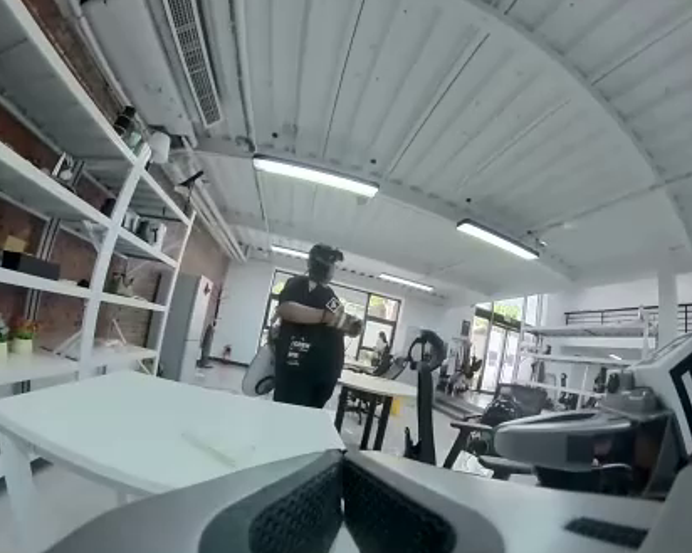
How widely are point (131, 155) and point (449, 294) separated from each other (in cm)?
526.0

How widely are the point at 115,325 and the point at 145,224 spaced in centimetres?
111.7

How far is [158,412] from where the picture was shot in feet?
1.603

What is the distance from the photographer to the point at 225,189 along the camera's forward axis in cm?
354.3

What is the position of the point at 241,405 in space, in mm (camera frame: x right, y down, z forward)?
(-348, 415, 715)

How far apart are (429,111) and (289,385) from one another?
2289mm

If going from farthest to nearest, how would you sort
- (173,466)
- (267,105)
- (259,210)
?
1. (259,210)
2. (267,105)
3. (173,466)

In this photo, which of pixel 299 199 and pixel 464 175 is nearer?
pixel 464 175

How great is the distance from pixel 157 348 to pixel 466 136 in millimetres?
3343

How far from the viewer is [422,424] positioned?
0.820 meters

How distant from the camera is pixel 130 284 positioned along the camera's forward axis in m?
1.877

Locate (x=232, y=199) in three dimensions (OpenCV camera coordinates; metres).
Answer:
(-1.760, -1.268, 3.819)

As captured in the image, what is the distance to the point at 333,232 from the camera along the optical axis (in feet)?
14.546

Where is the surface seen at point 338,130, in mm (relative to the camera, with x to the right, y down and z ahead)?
(-63, -1383, 2305)

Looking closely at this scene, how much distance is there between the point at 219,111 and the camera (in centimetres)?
191.9

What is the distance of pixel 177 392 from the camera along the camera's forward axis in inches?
26.17

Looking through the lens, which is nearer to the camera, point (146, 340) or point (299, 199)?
point (146, 340)

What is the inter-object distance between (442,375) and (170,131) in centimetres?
550.6

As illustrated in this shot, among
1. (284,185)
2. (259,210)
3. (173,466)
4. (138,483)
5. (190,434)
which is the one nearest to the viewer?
(138,483)

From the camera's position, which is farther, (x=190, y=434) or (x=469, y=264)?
(x=469, y=264)

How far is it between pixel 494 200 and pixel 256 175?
2833mm

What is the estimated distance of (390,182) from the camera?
111.43 inches

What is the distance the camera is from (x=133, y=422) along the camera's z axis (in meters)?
0.393
